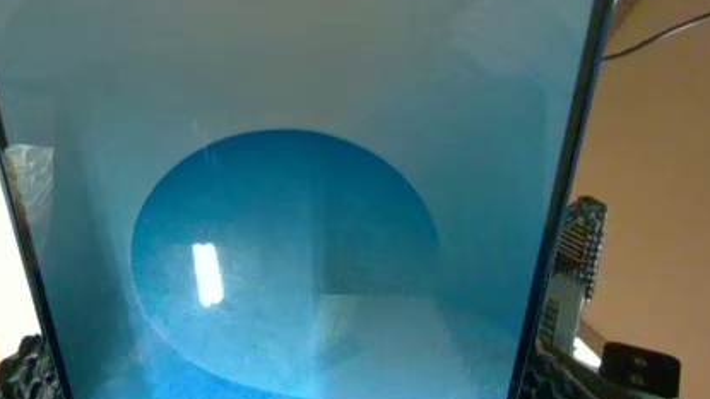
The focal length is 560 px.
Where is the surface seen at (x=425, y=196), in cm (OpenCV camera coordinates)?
(0.9, -0.1, 7.9)

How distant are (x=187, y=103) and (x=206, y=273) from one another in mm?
26

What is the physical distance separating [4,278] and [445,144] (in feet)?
0.872

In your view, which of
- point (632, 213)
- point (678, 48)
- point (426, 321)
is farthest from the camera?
point (632, 213)

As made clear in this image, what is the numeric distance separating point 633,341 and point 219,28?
0.921 m

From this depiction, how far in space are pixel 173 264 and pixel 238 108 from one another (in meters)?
0.027

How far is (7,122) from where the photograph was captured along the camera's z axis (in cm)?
6.9

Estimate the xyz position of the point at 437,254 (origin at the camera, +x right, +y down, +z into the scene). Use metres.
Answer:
(0.012, 0.008, 0.084)

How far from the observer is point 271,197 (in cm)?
7.7

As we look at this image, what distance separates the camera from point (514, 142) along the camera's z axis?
0.076 meters

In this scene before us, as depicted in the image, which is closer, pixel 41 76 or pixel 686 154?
pixel 41 76

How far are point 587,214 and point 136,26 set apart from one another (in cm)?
36.9

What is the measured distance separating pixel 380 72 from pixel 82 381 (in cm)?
6.9

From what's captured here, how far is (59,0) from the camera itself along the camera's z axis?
0.062m

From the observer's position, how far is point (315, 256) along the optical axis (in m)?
0.082

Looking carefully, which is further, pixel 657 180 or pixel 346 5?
pixel 657 180

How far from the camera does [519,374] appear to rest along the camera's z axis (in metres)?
0.097

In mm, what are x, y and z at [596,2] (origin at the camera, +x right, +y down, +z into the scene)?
(29, -24, 69)

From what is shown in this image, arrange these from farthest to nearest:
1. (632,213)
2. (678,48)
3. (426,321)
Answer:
(632,213), (678,48), (426,321)

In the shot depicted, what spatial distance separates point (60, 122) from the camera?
6.9 centimetres

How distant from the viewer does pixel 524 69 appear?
7.2cm

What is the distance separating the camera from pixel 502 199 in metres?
0.080

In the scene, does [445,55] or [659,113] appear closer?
[445,55]
